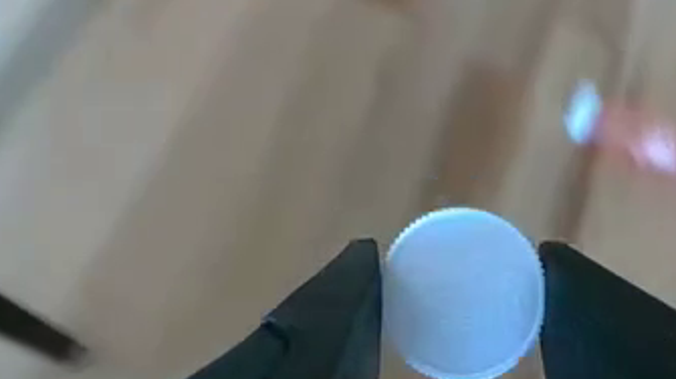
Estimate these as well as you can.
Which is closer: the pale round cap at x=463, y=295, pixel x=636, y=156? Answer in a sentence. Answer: The pale round cap at x=463, y=295 is closest.
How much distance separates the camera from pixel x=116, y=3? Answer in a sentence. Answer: Pixel x=116, y=3 sits about 38.5 centimeters away.
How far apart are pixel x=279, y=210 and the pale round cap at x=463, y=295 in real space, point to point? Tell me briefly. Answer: approx 24.2 centimeters
